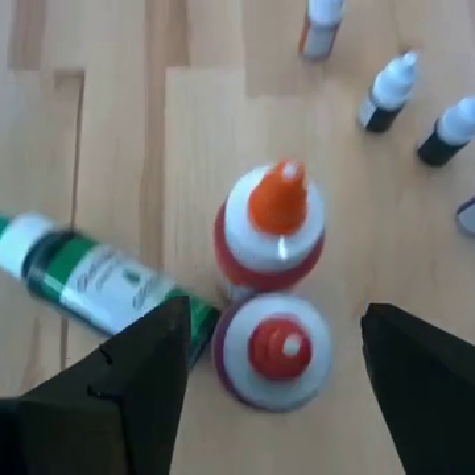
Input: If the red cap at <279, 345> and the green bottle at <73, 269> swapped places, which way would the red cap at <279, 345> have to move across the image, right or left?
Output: Left.
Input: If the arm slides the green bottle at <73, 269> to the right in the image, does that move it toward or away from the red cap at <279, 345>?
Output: Toward.
